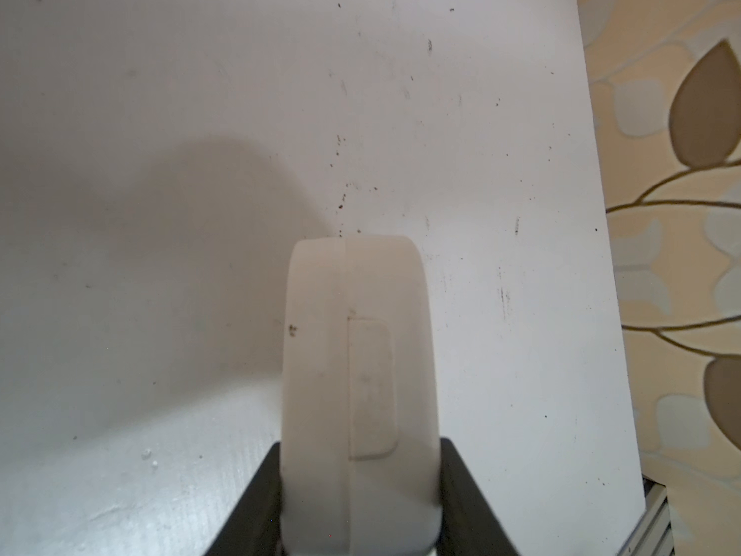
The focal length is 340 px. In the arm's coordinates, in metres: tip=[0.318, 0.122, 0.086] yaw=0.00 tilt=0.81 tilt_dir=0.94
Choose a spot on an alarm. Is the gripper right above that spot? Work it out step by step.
Alarm: pixel (361, 394)
Spot straight below the gripper: (354, 465)
Error right in the image ≈ -0.009 m (as if seen from straight overhead; perspective puts the point's pixel right of the landing spot)
Error up in the image ≈ 0.021 m
Image right, in the arm's axes = (cos(yaw), sin(yaw)) = (cos(0.00), sin(0.00)) = (1.000, 0.000)
Image up, in the arm's axes = (-sin(yaw), cos(yaw)) = (0.000, 1.000)
Move = error right * image right + error up * image up = -0.009 * (1.000, 0.000) + 0.021 * (0.000, 1.000) = (-0.009, 0.021) m
Target = tip + move = (0.318, 0.122) + (-0.009, 0.021) = (0.309, 0.143) m
Distance to move = sqrt((-0.009)^2 + 0.021^2) = 0.023 m
Lined up (within 0.02 m)? 0.023 >= 0.02, so no
